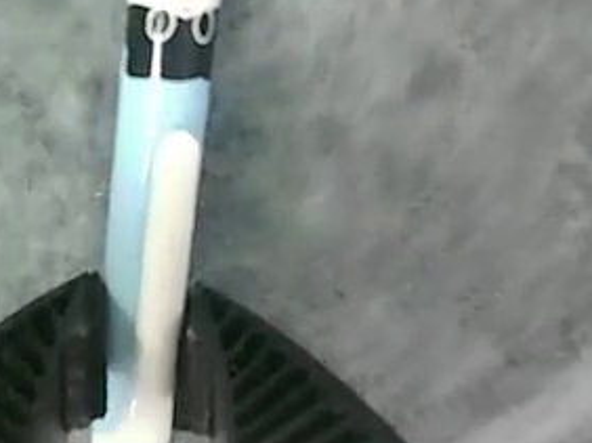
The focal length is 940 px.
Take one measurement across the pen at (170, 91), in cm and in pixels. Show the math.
Physical size ≈ 1.1 cm
Opposite edges: (119, 86), (208, 95)
Size in pixels = √((208 − 119)² + (95 − 86)²) = 89 px
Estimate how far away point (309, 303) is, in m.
0.129
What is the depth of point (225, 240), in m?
0.126
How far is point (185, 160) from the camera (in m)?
0.112
